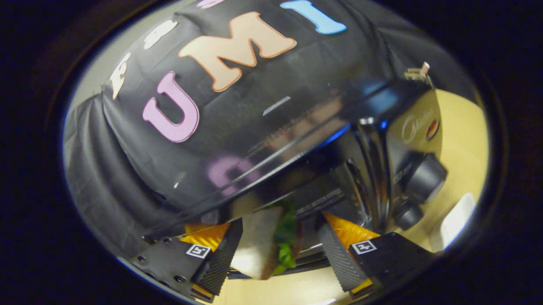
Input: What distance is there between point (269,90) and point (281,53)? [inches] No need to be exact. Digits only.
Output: 7
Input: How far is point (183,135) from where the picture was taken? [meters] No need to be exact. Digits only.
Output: 0.55
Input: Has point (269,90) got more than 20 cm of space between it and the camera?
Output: Yes
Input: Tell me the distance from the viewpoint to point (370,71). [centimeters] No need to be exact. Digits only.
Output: 40
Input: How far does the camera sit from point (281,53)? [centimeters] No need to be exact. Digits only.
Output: 39
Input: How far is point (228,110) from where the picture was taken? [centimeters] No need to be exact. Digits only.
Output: 51
